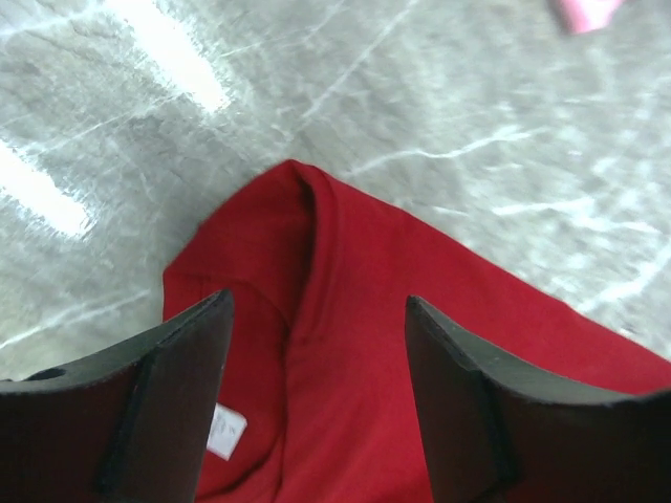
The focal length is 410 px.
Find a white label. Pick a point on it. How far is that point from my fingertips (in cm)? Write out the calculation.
Where the fingertips would meet: pixel (317, 303), depth ≈ 14.9 cm
White label: pixel (226, 429), depth ≈ 20.6 cm
Ahead = object depth - fingertip depth = 20.6 - 14.9 = 5.7 cm
Right of the fingertips ≈ -4.8 cm
Down from the fingertips ≈ 7.1 cm
Straight-line distance = √(ahead² + right² + down²) = √(5.7² + (-4.8)² + 7.1²) = 10.3 cm
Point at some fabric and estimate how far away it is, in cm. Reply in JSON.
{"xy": [320, 262], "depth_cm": 20.0}
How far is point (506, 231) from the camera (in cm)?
25.3
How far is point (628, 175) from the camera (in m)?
0.283
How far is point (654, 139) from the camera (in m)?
0.282
